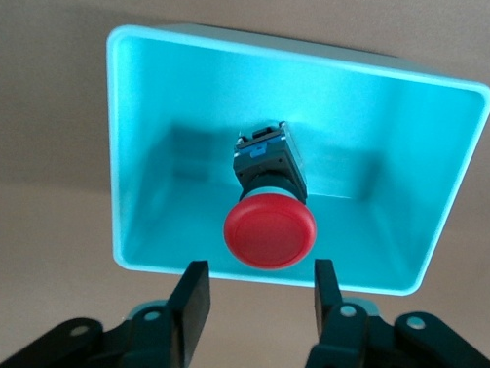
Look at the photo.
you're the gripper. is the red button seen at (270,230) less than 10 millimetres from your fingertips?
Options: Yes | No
No
